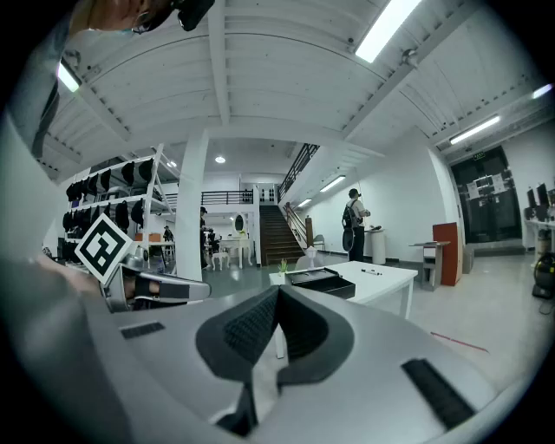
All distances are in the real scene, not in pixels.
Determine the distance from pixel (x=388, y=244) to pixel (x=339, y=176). 2.1 m
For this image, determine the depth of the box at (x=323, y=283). 0.6 m
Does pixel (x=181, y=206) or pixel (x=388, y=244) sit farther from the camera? pixel (x=388, y=244)
